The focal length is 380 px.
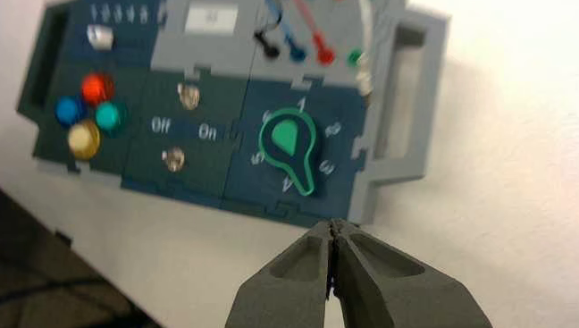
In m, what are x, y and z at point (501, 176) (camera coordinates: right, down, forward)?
(0.182, 0.011, 0.315)

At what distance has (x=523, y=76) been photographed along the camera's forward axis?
0.320 metres

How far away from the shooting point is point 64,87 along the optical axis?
1.207 ft

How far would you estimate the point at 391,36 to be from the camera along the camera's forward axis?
279 millimetres

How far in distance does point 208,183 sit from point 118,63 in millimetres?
150

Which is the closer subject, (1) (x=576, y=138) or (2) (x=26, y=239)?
(1) (x=576, y=138)

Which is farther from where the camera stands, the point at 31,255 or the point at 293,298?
the point at 31,255

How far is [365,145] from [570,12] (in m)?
0.222

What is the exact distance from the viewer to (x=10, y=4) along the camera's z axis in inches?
21.36

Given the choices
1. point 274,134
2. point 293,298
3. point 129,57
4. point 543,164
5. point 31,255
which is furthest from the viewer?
point 31,255

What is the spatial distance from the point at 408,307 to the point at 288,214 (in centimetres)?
20.7

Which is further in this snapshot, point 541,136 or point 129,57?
point 129,57

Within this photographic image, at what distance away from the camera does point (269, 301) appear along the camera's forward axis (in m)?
0.077

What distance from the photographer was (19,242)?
60.20 inches

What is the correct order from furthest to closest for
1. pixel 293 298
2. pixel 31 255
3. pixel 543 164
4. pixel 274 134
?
pixel 31 255, pixel 543 164, pixel 274 134, pixel 293 298

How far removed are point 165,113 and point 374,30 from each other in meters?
0.184

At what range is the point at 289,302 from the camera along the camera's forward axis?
3.02 inches

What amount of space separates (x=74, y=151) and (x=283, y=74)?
0.654 feet

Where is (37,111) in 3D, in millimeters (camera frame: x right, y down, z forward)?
(-247, -52, 384)

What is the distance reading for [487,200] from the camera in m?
0.316

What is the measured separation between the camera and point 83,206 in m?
0.445

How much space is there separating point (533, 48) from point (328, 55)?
0.187m

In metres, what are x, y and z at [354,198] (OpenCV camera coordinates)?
(0.046, 0.025, 0.267)
